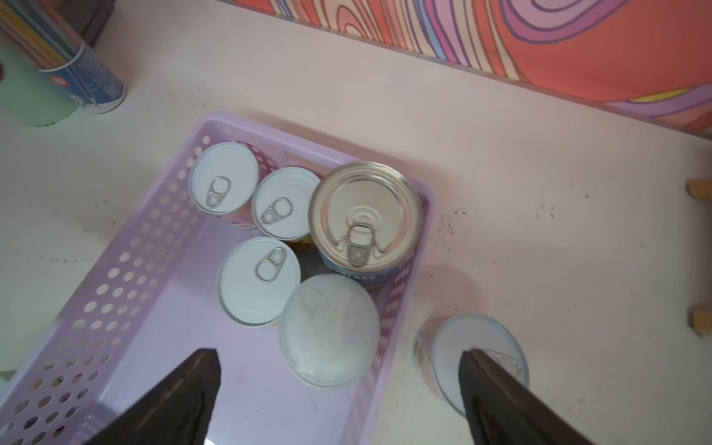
depth to the pink-labelled can at (x=223, y=178) ... 10.3 inches
the pink-labelled can at (x=223, y=178) width, estimated ... 2.9 inches
the taller blue-labelled can at (x=87, y=81)/the lavender basket at (x=142, y=312) farther from lens ... the taller blue-labelled can
